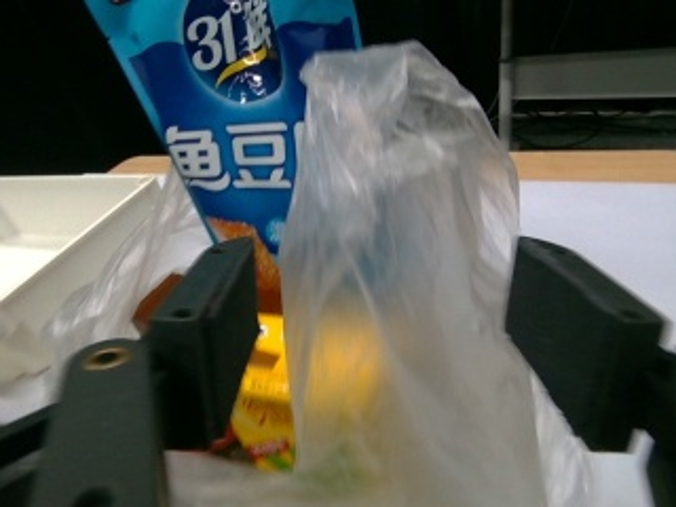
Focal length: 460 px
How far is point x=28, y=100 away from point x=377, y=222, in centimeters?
147.6 cm
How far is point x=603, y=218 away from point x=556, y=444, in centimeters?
21.3 cm
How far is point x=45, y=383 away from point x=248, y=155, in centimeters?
25.2 cm
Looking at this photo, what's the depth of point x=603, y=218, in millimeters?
365 mm
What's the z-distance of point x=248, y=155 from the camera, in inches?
10.0 in
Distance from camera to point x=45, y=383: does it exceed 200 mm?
Yep
